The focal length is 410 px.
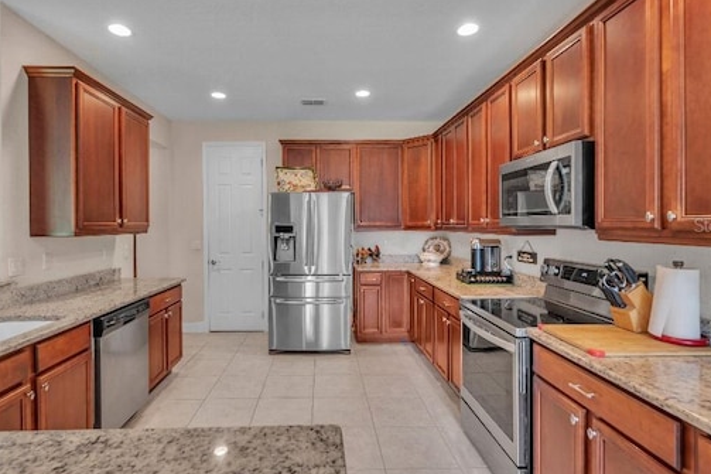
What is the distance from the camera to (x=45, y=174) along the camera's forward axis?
2.50 meters

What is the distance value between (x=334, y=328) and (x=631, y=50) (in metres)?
3.42

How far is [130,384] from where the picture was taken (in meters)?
2.73

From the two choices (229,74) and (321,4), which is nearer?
(321,4)

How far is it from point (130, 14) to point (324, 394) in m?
3.09

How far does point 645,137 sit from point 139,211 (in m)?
3.51

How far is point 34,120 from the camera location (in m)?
2.50

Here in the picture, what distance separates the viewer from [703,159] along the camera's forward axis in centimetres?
149

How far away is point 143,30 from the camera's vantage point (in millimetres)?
2633

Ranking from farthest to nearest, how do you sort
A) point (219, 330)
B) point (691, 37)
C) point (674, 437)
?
point (219, 330), point (691, 37), point (674, 437)

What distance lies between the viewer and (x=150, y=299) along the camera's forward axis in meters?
3.07

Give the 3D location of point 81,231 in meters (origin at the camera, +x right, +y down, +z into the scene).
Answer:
(-1.83, -0.04, 2.61)

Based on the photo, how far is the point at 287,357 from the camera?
4.31m

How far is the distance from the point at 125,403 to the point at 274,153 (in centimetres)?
331

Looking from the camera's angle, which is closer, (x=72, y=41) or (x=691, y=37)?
(x=691, y=37)

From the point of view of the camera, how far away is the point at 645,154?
5.70 ft

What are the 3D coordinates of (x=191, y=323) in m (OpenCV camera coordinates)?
(-2.11, 1.10, 5.13)

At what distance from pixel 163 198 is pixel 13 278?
262 cm

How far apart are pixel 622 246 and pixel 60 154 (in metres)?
3.43

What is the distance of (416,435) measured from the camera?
2.81 meters

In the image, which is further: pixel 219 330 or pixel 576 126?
pixel 219 330

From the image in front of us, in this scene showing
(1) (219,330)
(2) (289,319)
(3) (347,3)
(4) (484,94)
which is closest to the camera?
(3) (347,3)

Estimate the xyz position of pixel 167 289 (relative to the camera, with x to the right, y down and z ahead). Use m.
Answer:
(-1.60, 0.44, 3.37)
